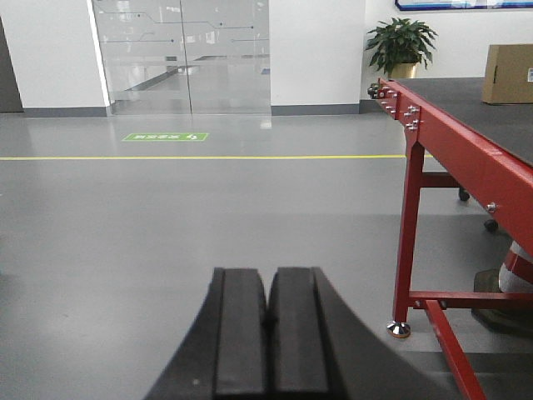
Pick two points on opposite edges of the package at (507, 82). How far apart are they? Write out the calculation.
Real span ≈ 15.4 cm
Opposite edges: (507, 45), (507, 102)
Span in pixels = 102 - 45 = 57 px
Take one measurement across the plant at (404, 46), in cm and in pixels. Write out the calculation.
Real span ≈ 58.4 cm
Opposite edges: (368, 41), (430, 51)
Span in pixels = √((430 - 368)² + (51 - 41)²) = 63 px
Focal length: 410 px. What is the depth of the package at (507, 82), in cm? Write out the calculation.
Depth = focal length × real span / span in pixels = 410 × 15.4 / 57 = 110.8 cm
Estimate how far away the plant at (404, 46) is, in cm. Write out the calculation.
Depth = focal length × real span / span in pixels = 410 × 58.4 / 63 = 380.1 cm
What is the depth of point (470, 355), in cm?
128.1
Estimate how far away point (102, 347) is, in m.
1.354
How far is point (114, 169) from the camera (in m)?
2.939
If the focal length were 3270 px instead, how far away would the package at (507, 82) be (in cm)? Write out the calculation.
Depth = focal length × real span / span in pixels = 3270 × 15.4 / 57 = 883.5 cm
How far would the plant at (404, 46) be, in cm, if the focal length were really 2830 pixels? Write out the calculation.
Depth = focal length × real span / span in pixels = 2830 × 58.4 / 63 = 2623.4 cm
